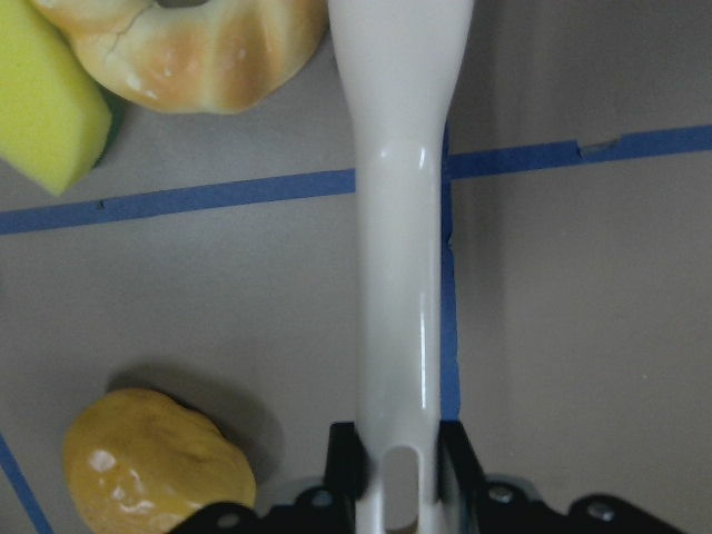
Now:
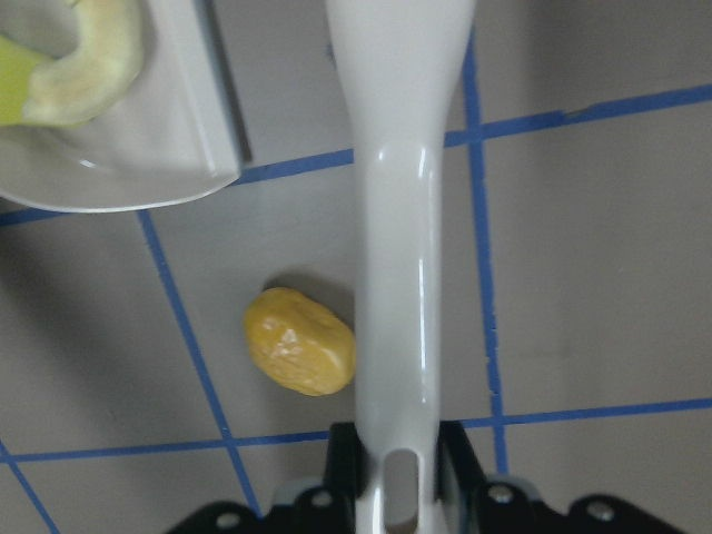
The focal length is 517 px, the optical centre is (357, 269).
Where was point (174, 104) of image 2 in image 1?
out of view
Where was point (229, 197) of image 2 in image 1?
[43, 247]
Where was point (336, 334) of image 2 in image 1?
[212, 471]
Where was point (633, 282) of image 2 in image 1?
[661, 394]
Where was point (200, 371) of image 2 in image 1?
[19, 496]
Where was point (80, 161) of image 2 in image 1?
out of view
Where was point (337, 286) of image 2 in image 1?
[225, 385]
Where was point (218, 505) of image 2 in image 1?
on the gripper
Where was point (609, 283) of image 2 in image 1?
[627, 394]
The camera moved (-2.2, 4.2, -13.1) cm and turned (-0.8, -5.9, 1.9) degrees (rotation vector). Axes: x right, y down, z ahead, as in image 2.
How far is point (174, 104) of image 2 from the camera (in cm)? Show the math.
In image 1: out of view, so can't triangulate
Depth by eye ~ 33.9 cm
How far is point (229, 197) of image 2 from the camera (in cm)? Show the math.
In image 1: (43, 247)
Lens distortion: small
With the camera's turn undone = (43, 247) rotated by (0.8, 5.9, -1.9) degrees = (111, 250)
Parallax in x = 111 - 229 = -118 px
Pixels from centre = 111 - 357 = -246 px
Depth = (focal length * move right - pixels from centre * move ahead) / parallax = (517 * (-2.2) - (-246) * (-13.1)) / (-118) = (-1137.4 - 3222.6) / (-118) = -4360 / (-118) = 36.9 cm
